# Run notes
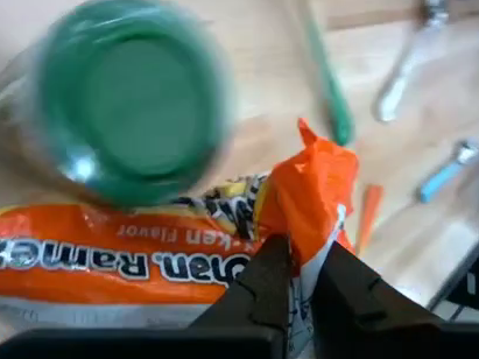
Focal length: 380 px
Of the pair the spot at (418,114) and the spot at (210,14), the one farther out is the spot at (418,114).
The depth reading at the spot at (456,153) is 0.459 m.
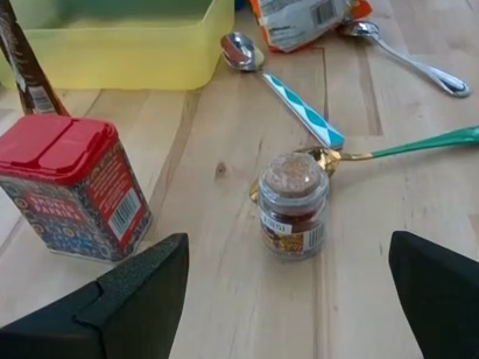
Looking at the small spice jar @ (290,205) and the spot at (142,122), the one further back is the spot at (142,122).
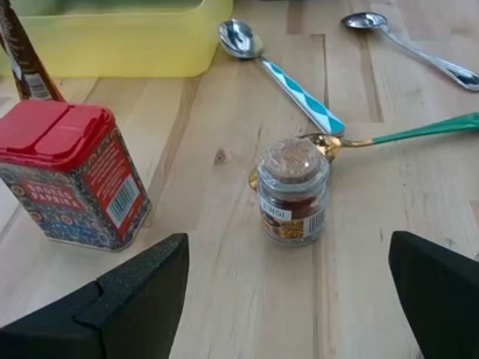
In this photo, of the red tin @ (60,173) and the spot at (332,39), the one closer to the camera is the red tin @ (60,173).
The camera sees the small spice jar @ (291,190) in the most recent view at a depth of 0.196 m.
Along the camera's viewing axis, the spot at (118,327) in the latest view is 0.065 m out.
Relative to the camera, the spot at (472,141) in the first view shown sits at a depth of 0.464 m.
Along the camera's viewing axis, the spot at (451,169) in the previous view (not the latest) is 0.269 m out.
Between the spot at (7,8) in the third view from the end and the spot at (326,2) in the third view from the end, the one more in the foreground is the spot at (7,8) in the third view from the end.
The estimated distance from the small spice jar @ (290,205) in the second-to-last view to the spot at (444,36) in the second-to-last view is 0.335 m.
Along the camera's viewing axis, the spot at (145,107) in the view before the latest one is 0.367 m out.
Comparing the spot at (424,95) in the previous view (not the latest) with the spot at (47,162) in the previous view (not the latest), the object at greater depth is the spot at (424,95) in the previous view (not the latest).
